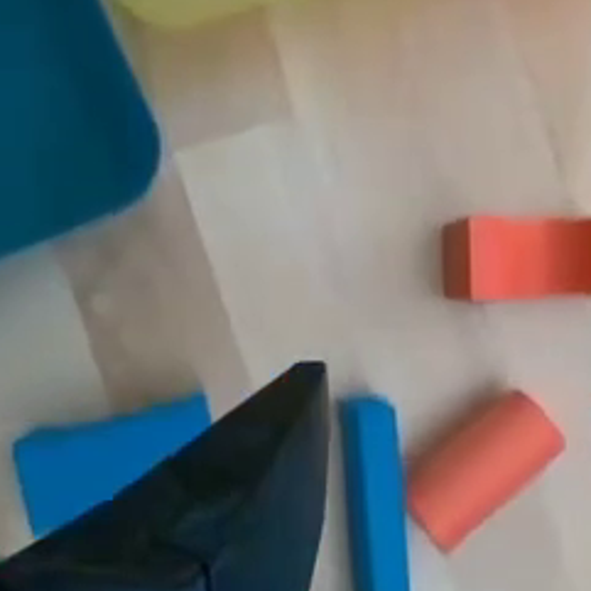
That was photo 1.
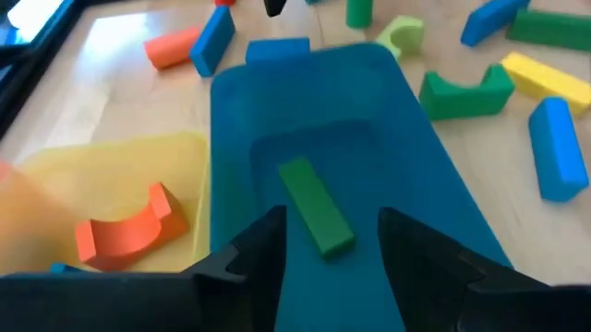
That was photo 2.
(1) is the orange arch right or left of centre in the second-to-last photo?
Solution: Right
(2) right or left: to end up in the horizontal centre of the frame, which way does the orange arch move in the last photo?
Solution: Right
